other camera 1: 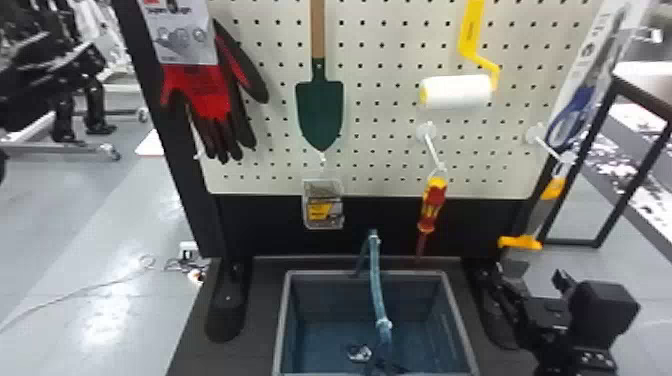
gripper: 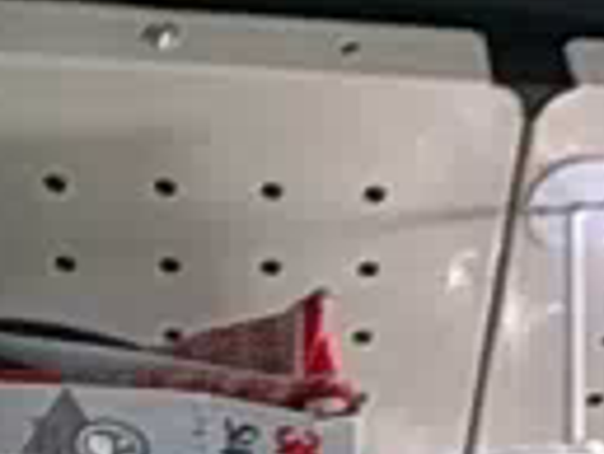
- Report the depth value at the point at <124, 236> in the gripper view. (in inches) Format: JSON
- {"result_in": 12.3}
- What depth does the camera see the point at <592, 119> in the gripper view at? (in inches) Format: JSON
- {"result_in": 11.0}
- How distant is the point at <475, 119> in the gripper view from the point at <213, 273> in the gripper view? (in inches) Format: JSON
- {"result_in": 3.7}
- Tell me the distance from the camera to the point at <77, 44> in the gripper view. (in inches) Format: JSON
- {"result_in": 11.1}
